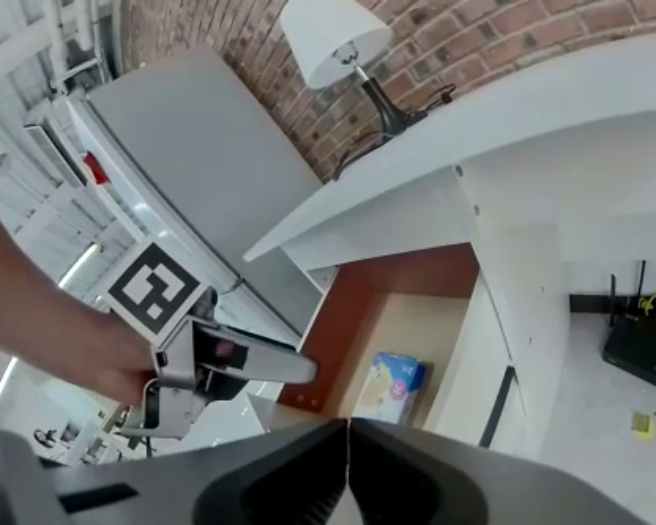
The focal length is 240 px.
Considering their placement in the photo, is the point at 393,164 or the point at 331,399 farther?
the point at 331,399

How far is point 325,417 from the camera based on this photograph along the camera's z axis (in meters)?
0.392

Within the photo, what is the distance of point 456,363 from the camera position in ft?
0.573

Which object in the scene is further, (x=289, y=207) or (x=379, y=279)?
(x=289, y=207)

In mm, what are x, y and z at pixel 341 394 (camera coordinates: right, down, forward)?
(22, 243, 394)

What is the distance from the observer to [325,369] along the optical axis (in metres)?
0.422

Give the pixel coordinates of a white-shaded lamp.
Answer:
(333, 35)

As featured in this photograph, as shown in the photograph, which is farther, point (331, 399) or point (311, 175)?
point (311, 175)

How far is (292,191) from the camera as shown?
35.23 inches

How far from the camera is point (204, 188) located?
0.720 m

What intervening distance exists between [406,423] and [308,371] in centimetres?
17.9

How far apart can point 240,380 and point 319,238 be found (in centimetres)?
20.0

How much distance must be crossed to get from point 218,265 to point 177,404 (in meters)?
0.601

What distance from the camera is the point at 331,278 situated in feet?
1.484

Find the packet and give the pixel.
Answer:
(391, 383)

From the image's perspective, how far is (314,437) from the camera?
0.077 m

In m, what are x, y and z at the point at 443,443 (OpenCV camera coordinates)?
(0.041, 0.064, 0.064)

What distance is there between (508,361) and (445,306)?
0.408 feet

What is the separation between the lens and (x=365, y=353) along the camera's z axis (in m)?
0.408
